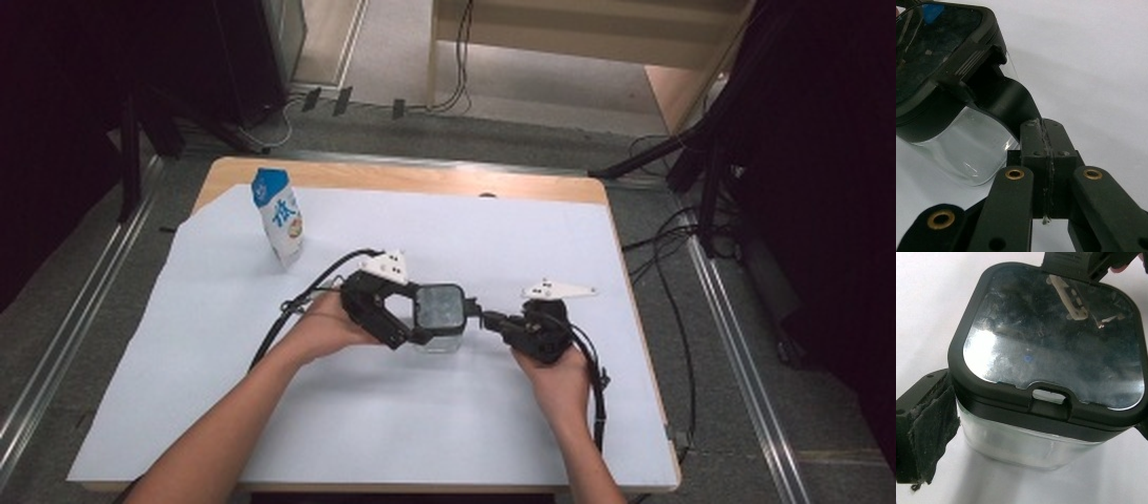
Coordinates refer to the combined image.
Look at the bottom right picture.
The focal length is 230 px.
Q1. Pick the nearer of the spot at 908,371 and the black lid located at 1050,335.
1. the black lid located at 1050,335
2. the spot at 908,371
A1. 1

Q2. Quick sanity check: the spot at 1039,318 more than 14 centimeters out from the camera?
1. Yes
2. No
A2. 2

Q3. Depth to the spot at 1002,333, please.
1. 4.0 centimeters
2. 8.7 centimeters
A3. 2

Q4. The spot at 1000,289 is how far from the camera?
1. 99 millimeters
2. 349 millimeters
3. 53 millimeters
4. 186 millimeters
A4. 1

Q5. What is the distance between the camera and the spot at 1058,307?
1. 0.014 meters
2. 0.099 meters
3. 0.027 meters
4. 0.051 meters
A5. 2

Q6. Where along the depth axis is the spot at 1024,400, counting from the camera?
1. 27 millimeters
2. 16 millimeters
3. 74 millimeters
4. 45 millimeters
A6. 3

